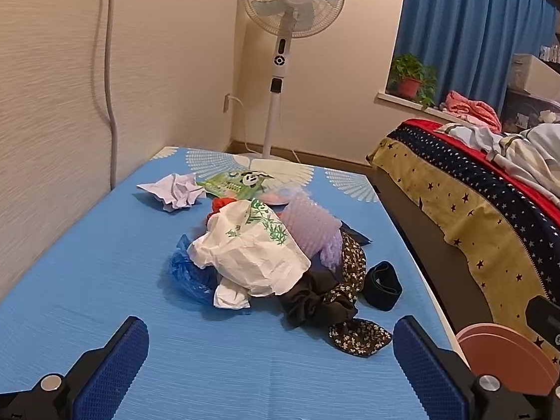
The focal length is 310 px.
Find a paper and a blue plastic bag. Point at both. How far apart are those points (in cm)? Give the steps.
Paper: at (248, 245), depth ~ 28.8 cm
Blue plastic bag: at (198, 283), depth ~ 29.0 cm
Difference in the image plane ~ 6.2 cm
Depth difference = 29.0 - 28.8 = 0.2 cm
Distance = sqrt(difference in the image plane**2 + depth difference**2) = sqrt(6.2**2 + 0.2**2) = 6.2 cm
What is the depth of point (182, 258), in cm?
30.3
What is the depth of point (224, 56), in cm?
105.5
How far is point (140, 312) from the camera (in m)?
0.267
